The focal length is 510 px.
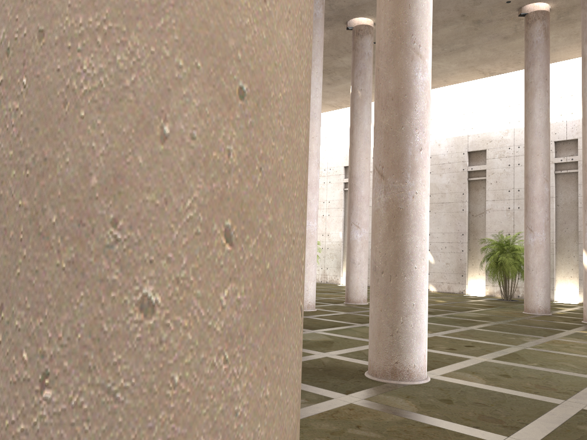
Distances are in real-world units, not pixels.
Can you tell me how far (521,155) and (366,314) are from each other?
14.3 meters

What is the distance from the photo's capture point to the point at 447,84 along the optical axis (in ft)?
83.6

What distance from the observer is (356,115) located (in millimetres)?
18643

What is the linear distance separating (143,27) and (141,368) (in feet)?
1.81

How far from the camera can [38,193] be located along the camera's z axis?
80cm

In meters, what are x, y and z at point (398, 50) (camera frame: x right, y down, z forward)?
(1.45, -2.34, 7.00)

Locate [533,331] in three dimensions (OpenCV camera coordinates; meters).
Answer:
(5.85, 2.71, 12.36)

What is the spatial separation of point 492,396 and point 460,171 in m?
21.8

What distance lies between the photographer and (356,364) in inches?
305

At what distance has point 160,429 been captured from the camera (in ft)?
2.66

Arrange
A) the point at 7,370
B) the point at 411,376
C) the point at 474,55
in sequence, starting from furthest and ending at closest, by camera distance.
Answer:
the point at 474,55
the point at 411,376
the point at 7,370

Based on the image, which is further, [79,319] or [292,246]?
[292,246]

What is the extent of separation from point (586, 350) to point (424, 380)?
499cm

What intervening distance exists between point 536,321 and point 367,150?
26.2 feet

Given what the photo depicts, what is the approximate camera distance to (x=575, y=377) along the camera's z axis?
739 cm

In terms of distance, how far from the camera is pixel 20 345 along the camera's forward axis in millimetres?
784

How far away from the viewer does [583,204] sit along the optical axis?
15.0m

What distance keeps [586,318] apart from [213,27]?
1651cm

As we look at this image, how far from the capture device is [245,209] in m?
0.91

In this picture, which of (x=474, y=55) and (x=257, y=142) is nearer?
(x=257, y=142)

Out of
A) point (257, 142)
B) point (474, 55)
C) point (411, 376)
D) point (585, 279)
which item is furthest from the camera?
point (474, 55)

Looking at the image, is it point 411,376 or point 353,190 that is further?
point 353,190

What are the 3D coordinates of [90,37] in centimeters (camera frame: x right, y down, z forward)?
(-33, -29, 82)
